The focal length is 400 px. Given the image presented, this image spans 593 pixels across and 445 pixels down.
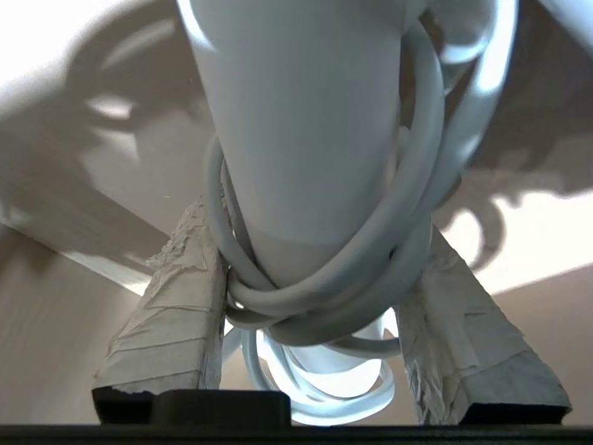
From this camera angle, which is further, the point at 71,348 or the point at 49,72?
the point at 71,348

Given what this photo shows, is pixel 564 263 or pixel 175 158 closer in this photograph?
pixel 175 158

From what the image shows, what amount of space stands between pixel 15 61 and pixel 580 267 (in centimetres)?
20.7

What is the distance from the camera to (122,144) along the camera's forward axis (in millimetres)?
119

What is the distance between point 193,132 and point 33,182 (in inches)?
2.48

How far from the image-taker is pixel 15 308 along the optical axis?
0.140 metres

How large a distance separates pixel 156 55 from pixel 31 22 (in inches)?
1.18

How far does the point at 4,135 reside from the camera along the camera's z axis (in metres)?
0.116

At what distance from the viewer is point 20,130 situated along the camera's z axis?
4.51 inches

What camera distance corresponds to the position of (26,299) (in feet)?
0.474

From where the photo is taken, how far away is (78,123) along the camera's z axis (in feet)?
0.370

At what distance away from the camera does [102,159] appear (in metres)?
0.123

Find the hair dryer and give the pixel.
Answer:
(308, 154)

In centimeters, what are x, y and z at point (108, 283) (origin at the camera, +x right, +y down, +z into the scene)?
(-8.5, 2.7, 17.3)

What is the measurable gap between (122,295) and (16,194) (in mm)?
63

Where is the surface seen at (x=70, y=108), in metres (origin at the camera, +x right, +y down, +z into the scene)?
(-0.065, -0.032, 0.109)

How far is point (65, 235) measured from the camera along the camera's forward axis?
0.152 m

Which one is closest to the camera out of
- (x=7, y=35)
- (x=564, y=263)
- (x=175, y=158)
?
(x=7, y=35)
